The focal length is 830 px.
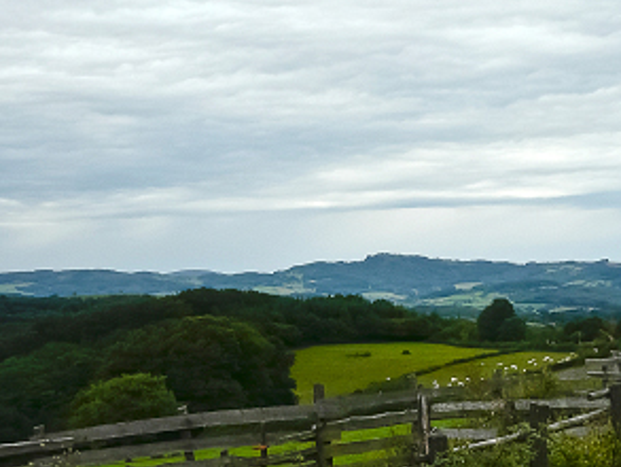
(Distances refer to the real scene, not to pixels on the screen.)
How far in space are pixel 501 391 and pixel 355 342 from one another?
182ft

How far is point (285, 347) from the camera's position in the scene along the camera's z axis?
5812 centimetres

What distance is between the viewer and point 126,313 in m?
68.6

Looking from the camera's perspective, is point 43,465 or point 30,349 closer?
point 43,465

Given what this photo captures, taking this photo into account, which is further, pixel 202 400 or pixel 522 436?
pixel 202 400

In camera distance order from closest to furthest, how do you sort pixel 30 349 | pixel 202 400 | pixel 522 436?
pixel 522 436 → pixel 202 400 → pixel 30 349

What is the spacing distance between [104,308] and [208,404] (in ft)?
109

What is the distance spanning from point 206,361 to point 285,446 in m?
30.4

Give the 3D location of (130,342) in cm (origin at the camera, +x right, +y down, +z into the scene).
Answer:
(-991, 625, 4835)

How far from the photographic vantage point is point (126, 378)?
124 ft

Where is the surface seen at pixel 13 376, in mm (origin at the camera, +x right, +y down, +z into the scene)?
(-17638, 8807, 52995)

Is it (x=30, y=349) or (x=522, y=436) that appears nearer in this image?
(x=522, y=436)

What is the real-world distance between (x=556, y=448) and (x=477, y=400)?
6.57m

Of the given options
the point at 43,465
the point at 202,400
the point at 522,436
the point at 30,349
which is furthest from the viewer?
the point at 30,349

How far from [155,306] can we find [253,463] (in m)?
57.3

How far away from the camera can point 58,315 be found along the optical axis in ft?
251

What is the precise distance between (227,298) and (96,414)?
139ft

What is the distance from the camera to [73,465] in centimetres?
1105

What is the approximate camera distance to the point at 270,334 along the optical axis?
55.3 meters

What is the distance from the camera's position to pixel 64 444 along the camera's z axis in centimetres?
1155

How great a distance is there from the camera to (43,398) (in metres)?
49.1

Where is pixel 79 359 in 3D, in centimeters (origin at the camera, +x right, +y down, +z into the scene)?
(-1412, 800, 5404)

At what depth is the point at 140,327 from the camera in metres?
55.7
